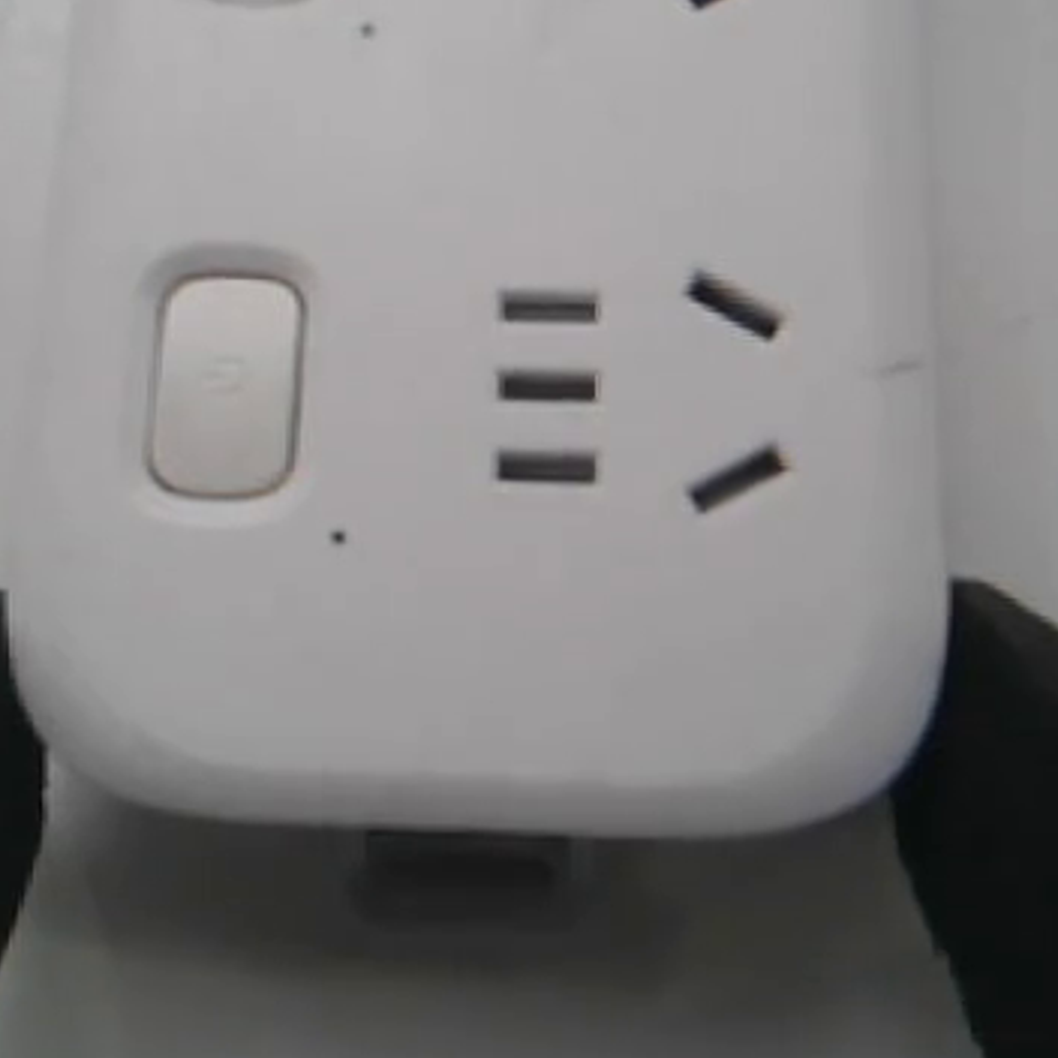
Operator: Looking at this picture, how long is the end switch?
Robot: 1.6 centimeters
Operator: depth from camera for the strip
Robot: 10.5 centimeters
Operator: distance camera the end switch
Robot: 10.2 centimeters
